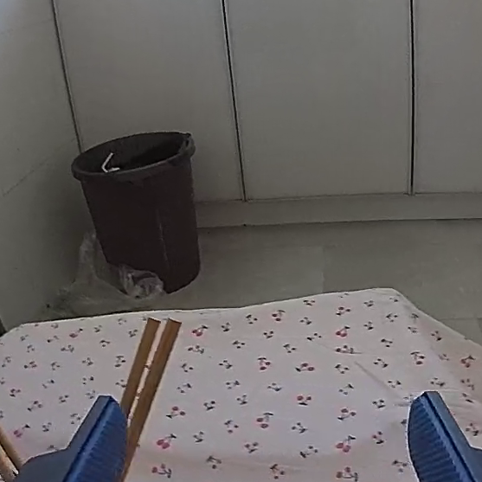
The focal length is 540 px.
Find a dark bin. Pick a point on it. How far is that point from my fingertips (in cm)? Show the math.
Where the fingertips would meet: pixel (274, 419), depth ≈ 12.9 cm
Dark bin: pixel (137, 183), depth ≈ 97.2 cm
Forward = object depth - fingertip depth = 97.2 - 12.9 = 84.3 cm
Right of the fingertips ≈ -25.0 cm
Down from the fingertips ≈ -20.4 cm
Total distance = sqrt(forward^2 + right^2 + down^2) = sqrt(84.3^2 + (-25.0)^2 + (-20.4)^2) = 90.3 cm
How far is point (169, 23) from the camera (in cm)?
106.6
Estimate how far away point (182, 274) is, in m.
1.127
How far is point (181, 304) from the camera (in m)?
1.088
